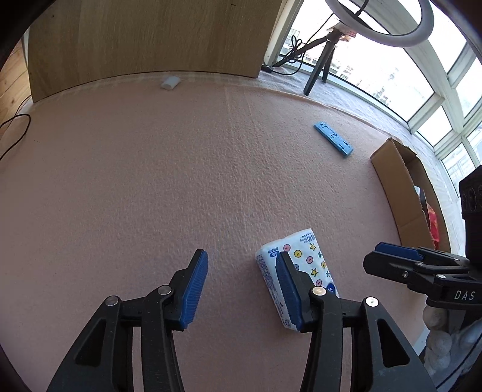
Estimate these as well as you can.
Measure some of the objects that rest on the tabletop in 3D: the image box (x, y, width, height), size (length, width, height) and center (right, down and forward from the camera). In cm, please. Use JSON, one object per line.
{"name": "blue plastic object", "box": [276, 254, 27, 77], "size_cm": [4.0, 0.4, 8.6], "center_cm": [1.8, 5.8, 10.5]}
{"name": "blue plastic object", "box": [179, 251, 29, 77], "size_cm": [4.2, 0.8, 7.4], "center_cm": [-2.8, 5.4, 10.2]}

